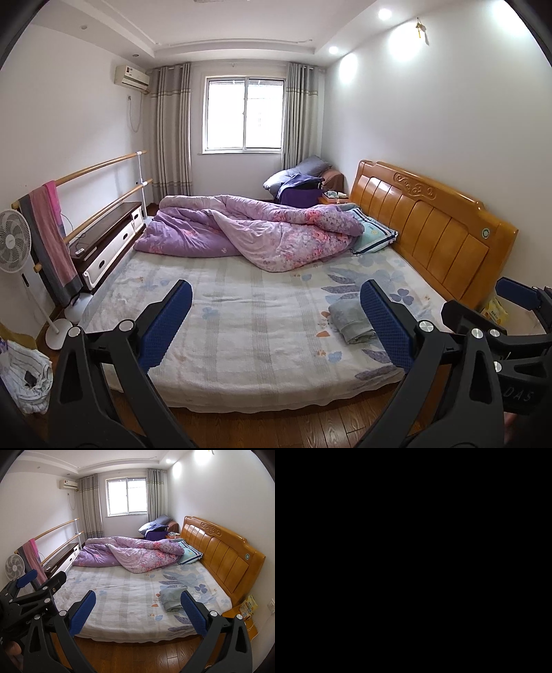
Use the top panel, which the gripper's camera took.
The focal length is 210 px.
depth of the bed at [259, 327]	791 mm
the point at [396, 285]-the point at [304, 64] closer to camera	the point at [396, 285]
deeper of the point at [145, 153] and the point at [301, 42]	the point at [145, 153]
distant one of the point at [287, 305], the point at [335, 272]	the point at [335, 272]
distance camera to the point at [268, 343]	718 mm
